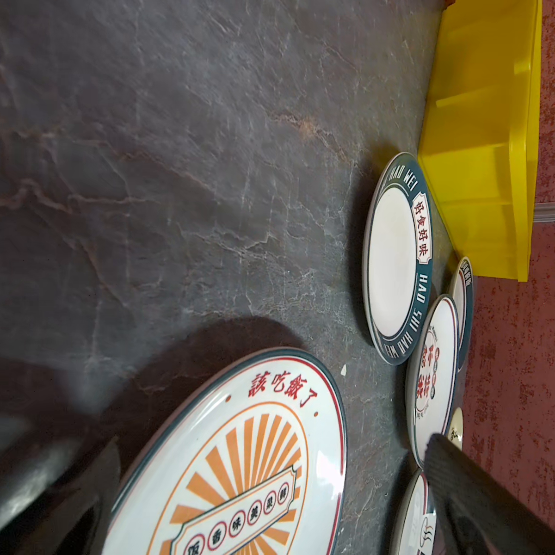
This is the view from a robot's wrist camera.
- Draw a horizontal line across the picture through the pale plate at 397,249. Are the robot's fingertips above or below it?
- Below.
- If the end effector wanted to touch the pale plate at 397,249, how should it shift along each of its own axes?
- Right: 0.125 m; down: 0.031 m; forward: 0.226 m.
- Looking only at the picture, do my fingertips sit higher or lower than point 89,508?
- Higher.
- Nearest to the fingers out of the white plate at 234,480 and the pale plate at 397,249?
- The white plate.
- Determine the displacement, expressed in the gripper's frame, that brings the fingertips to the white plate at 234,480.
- Left: 0.019 m; down: 0.066 m; forward: 0.032 m.
